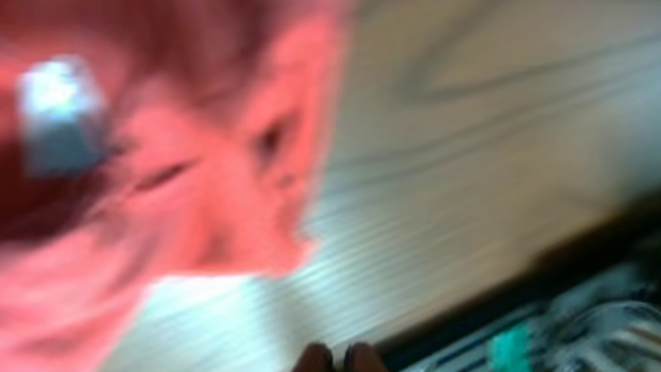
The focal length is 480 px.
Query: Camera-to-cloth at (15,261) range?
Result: 14.0 centimetres
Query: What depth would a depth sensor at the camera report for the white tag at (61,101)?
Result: 14.0 centimetres
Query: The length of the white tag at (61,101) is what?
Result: 3.5 centimetres
